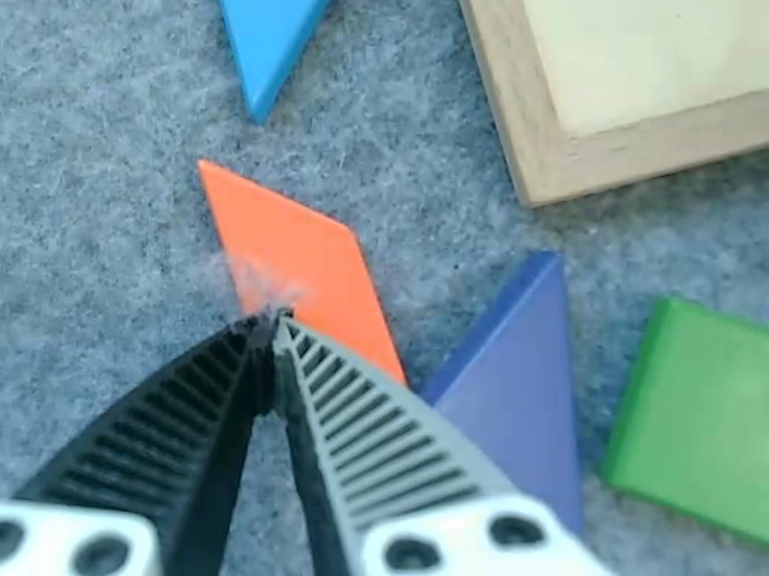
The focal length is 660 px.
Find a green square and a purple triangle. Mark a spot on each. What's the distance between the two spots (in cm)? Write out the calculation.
Green square: pixel (689, 444), depth ≈ 11.3 cm
Purple triangle: pixel (503, 386), depth ≈ 11.6 cm
Difference across the image ≈ 3.2 cm
Depth difference = 11.6 - 11.3 = 0.3 cm
Straight-line distance = √(difference across the image² + depth difference²) = √(3.2² + 0.3²) = 3.2 cm
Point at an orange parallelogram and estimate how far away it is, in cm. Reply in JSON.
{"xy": [292, 254], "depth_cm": 12.8}
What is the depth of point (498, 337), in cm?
11.8
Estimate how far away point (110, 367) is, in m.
0.142
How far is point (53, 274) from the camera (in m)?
0.145
